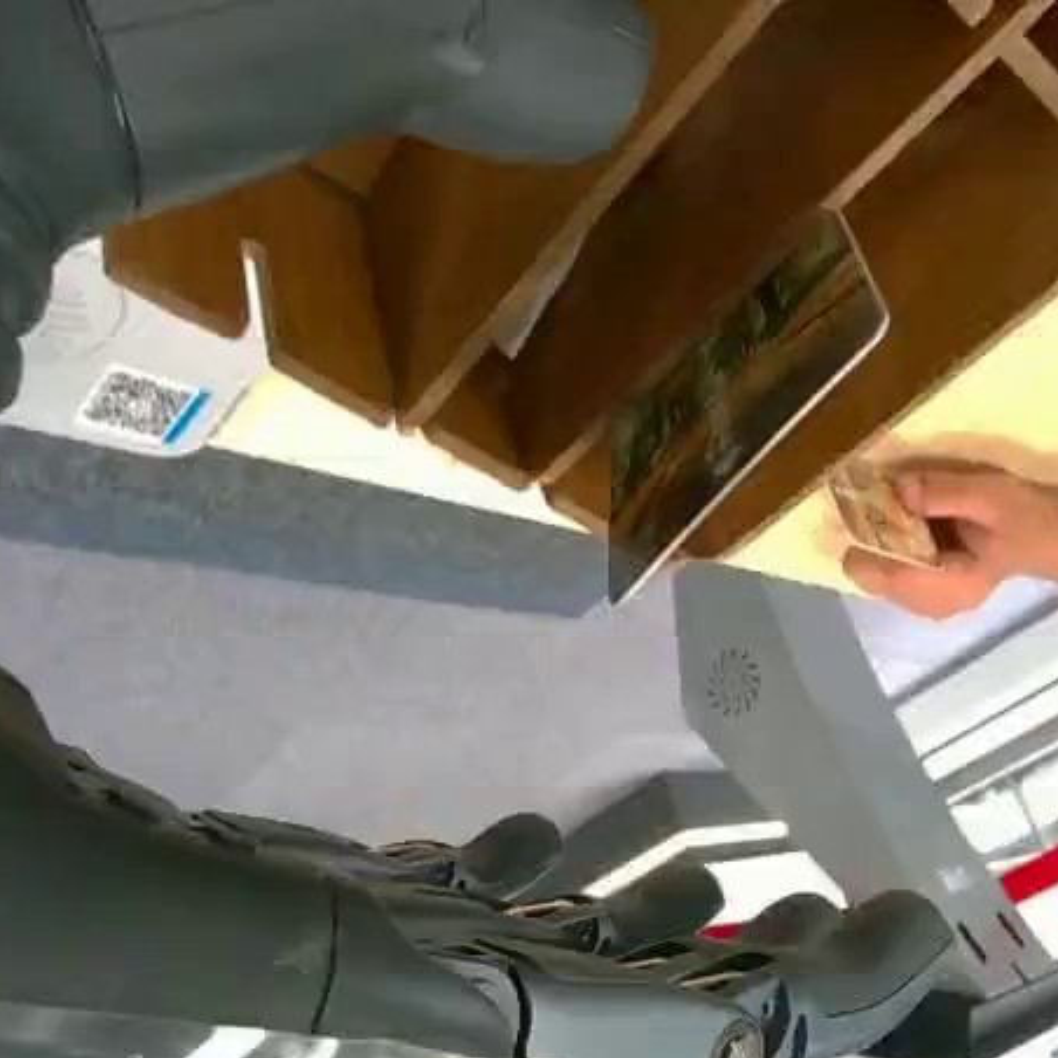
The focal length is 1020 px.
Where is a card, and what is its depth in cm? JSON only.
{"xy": [745, 387], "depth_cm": 13.6}
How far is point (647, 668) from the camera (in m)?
2.590
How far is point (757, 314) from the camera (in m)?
0.146
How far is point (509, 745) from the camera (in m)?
2.708
